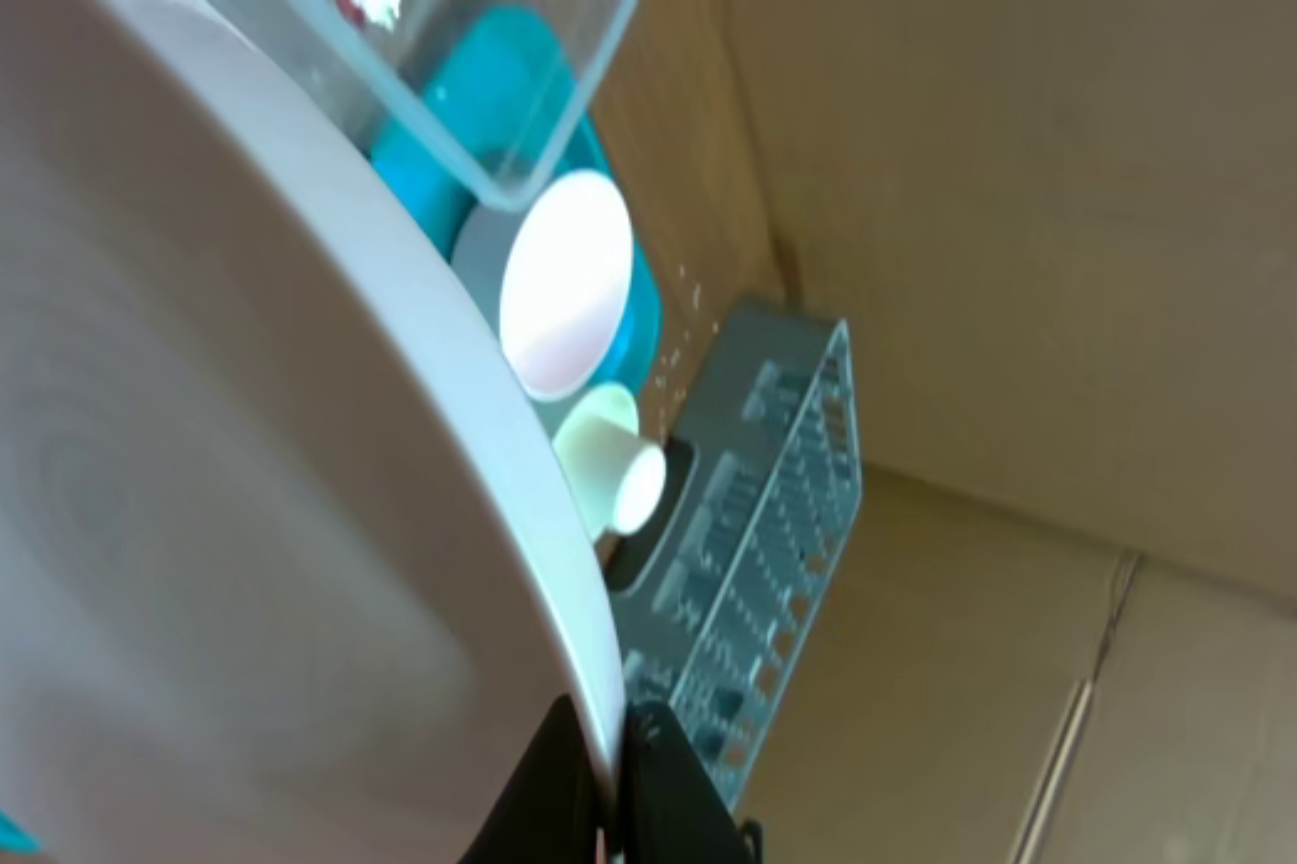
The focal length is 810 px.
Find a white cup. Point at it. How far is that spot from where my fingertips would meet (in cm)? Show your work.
Where the fingertips would meet: at (604, 732), depth ≈ 9.5 cm
White cup: at (612, 461), depth ≈ 46.6 cm
Forward = object depth − fingertip depth = 46.6 − 9.5 = 37.1 cm
Right of the fingertips ≈ 0.1 cm
Down from the fingertips ≈ -2.6 cm
Distance = √(forward² + right² + down²) = √(37.1² + 0.1² + (-2.6)²) = 37.2 cm
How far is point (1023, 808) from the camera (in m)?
1.113
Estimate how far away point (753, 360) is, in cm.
74.5
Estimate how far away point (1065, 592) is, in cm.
118.3
